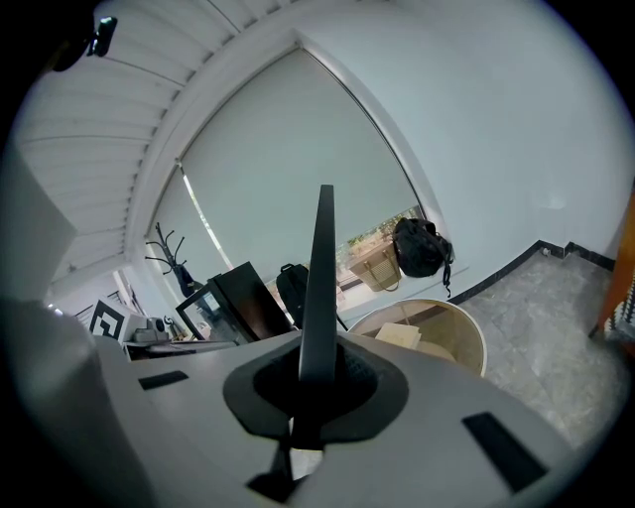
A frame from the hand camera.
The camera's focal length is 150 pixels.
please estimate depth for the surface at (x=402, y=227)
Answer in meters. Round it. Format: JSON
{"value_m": 0.90}
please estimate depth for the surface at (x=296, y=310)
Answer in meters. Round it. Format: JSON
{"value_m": 1.16}
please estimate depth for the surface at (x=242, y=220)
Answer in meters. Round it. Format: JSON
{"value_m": 1.32}
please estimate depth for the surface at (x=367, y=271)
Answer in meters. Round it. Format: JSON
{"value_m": 1.04}
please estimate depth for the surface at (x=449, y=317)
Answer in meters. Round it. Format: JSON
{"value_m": 0.51}
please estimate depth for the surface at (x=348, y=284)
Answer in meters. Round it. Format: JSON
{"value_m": 1.39}
